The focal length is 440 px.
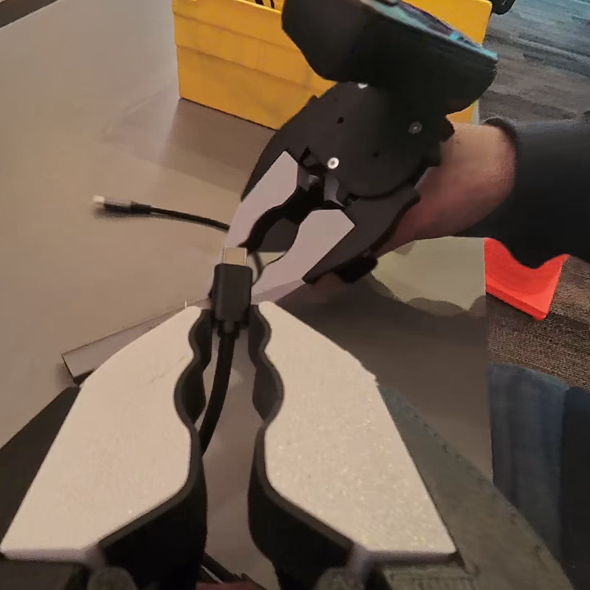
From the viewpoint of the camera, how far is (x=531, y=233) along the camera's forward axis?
0.316 m

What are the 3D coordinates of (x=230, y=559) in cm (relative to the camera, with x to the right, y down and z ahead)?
(-3.2, 12.9, 19.4)

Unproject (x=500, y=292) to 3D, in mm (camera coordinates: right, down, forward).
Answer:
(614, 13, 1501)

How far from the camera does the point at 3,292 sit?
0.859ft

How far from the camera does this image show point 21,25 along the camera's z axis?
0.521 m

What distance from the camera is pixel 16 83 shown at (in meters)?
0.432

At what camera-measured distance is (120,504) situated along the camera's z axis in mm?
62

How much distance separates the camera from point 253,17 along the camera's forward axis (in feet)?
1.331

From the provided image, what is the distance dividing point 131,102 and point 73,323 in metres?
0.292

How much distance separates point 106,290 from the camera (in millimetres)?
285

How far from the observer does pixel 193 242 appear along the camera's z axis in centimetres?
33.8

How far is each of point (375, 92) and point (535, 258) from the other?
0.552ft
